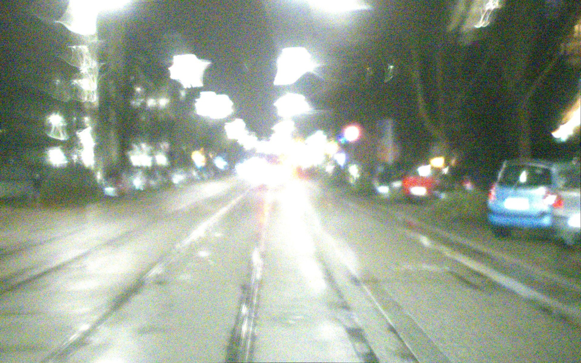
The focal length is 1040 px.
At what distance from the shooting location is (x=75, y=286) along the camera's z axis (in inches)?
515

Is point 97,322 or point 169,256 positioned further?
point 169,256

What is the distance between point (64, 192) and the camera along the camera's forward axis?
4674cm

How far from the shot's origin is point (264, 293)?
12.0 metres

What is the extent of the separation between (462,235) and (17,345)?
13.8 m

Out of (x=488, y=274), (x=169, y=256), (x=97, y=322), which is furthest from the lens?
(x=169, y=256)

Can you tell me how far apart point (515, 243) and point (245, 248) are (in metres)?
5.52

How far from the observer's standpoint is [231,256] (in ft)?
56.8

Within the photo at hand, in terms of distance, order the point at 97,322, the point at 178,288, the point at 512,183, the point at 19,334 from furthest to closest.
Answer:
1. the point at 512,183
2. the point at 178,288
3. the point at 97,322
4. the point at 19,334

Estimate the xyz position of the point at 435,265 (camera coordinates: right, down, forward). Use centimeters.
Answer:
(220, 131, 1547)

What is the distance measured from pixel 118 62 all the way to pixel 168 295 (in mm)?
42336

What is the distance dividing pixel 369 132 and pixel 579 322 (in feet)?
149

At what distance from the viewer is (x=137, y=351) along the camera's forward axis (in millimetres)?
8539

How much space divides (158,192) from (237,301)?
58819 mm

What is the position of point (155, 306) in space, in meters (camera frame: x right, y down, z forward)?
(-1.42, 1.36, 11.01)

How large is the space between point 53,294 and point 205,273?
2.70m

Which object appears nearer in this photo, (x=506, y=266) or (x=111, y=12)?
(x=506, y=266)

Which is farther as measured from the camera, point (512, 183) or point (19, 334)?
point (512, 183)

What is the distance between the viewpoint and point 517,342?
29.2 feet

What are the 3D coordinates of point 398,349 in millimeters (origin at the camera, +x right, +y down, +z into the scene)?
(932, 1444, 8774)

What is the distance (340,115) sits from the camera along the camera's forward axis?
182 feet

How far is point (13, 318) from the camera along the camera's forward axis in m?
10.5

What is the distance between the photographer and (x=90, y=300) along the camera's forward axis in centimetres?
1189
